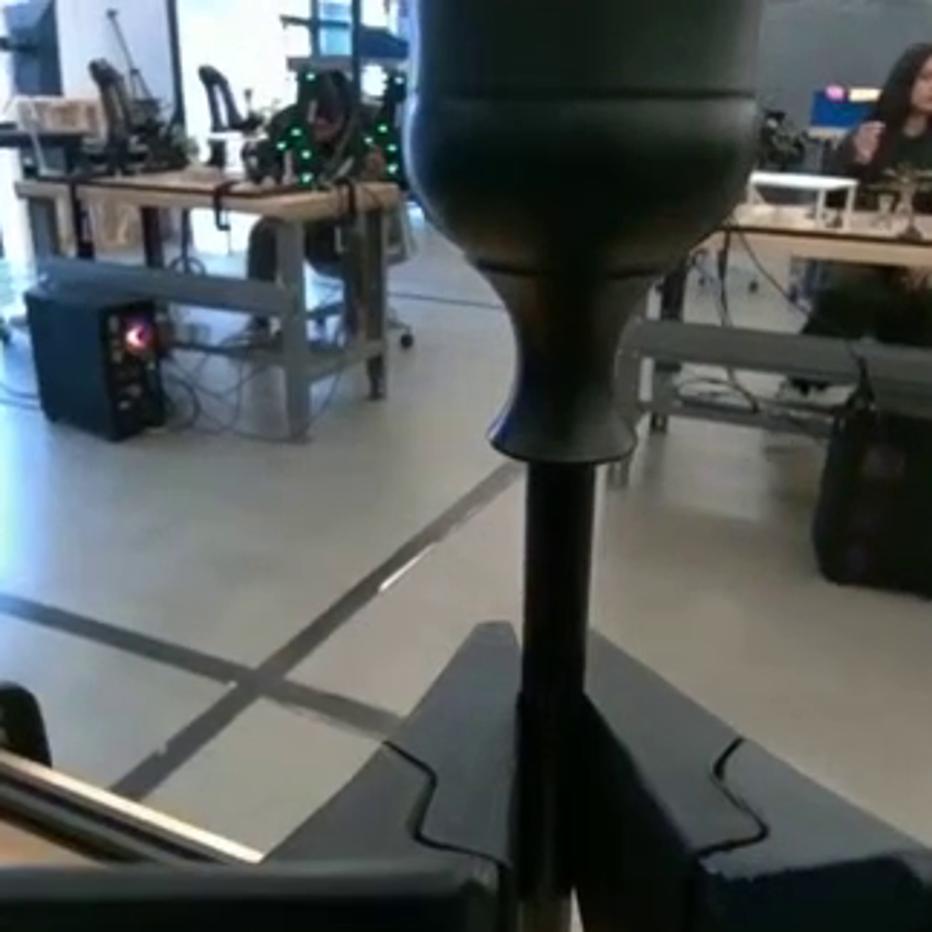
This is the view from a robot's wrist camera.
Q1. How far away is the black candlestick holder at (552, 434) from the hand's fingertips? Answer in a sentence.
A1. The black candlestick holder at (552, 434) sits 1.5 inches from the gripper's fingertips.

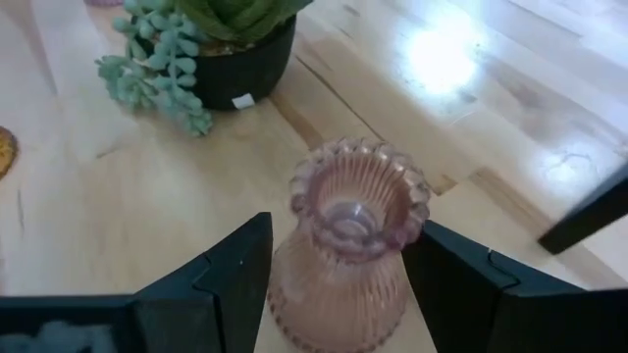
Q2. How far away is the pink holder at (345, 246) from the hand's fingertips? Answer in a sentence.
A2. The pink holder at (345, 246) sits 1.0 inches from the gripper's fingertips.

